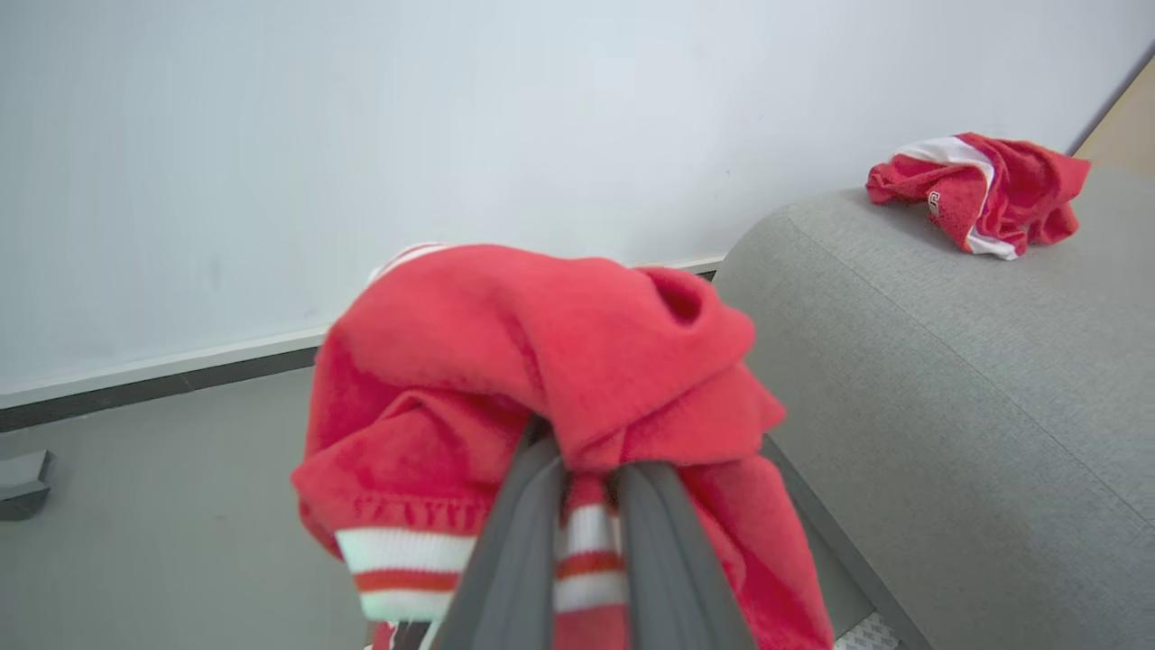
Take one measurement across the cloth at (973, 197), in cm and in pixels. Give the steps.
Physical span ≈ 11.2 cm
Opposite edges: (964, 250), (985, 138)
Apparent span = √((985 − 964)² + (250 − 138)²) = 114 px
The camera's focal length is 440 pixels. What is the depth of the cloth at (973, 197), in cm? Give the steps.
Distance = focal length × physical span / apparent span = 440 × 11.2 / 114 = 43.2 cm
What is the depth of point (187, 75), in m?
0.400
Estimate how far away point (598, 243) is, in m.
0.755
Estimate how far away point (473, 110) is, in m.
0.529
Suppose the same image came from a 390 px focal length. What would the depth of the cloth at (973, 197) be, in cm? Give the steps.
Distance = focal length × physical span / apparent span = 390 × 11.2 / 114 = 38.3 cm
